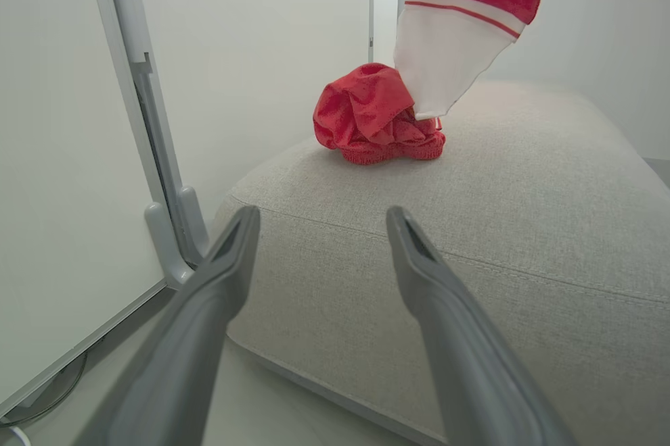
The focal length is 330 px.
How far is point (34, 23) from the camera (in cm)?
41.7
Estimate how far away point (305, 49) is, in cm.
100.9
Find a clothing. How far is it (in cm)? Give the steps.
Pixel: (365, 124)
Edge pixels: (373, 64), (382, 161)
Size in pixels = sqrt((382 - 373)^2 + (161 - 64)^2) = 97 px
Real size ≈ 11.5 cm
Depth = focal length * real size / size in pixels = 330 * 11.5 / 97 = 39.1 cm
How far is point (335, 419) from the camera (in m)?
0.497
